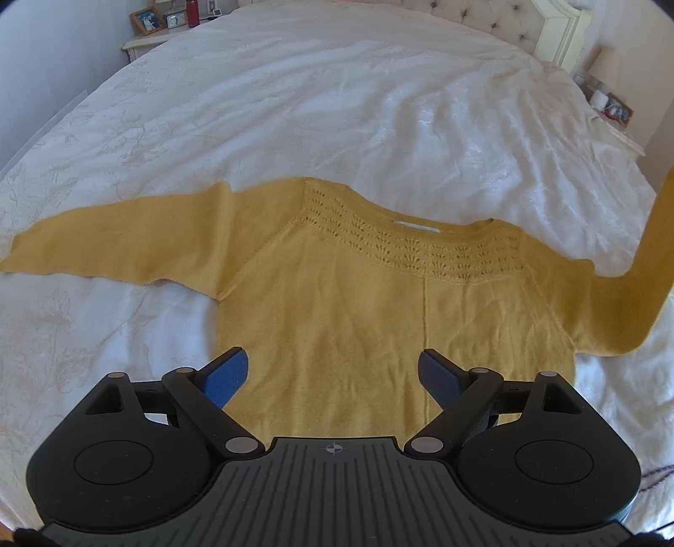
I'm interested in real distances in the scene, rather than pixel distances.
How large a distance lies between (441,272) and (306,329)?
157mm

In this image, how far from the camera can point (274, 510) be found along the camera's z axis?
1.70 inches

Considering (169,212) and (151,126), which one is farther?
(151,126)

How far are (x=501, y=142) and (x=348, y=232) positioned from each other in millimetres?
420

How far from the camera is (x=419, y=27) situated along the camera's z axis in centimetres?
82.2

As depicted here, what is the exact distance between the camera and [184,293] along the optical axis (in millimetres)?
288

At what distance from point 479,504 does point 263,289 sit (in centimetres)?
27.7

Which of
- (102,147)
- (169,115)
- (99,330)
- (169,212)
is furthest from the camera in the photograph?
(169,115)

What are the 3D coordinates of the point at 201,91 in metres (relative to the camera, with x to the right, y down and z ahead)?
(-0.254, -0.364, 0.481)

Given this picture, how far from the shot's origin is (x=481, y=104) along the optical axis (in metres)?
0.588

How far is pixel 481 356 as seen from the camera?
11.10 inches

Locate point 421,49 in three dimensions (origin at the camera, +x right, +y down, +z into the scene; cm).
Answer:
(26.2, -69.4, 71.5)

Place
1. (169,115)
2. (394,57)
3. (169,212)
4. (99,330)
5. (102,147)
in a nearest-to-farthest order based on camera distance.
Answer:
1. (99,330)
2. (169,212)
3. (102,147)
4. (169,115)
5. (394,57)

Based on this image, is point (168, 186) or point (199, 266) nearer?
point (199, 266)

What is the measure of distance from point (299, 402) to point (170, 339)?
0.441 feet

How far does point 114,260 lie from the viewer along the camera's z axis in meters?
0.288

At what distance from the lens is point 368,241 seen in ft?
1.105

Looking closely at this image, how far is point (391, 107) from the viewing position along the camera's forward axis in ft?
1.667

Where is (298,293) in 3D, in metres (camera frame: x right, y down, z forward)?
(-0.033, 0.011, 0.302)

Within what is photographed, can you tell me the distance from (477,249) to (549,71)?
1.238 m

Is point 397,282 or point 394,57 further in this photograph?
point 394,57

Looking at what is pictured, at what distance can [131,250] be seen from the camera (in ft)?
0.977

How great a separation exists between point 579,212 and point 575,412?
534 mm
